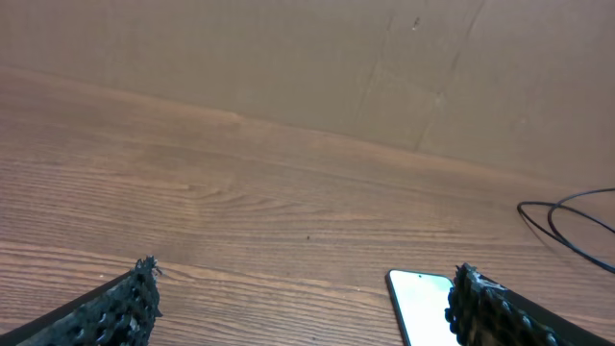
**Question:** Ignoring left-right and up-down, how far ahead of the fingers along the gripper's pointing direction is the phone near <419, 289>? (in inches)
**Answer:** Close to 6.5 in.

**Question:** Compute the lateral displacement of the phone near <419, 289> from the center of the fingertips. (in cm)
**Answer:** Just about 11.5 cm to the right.

